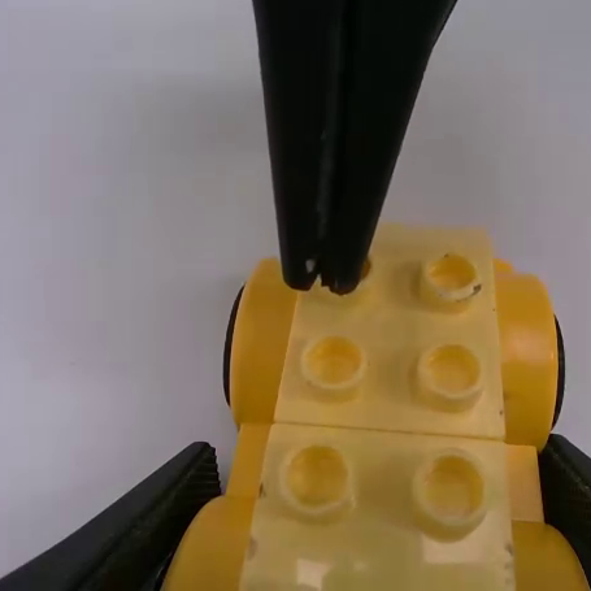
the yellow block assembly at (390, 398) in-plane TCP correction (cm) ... right by 0, up by 3
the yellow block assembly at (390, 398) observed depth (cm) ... 7
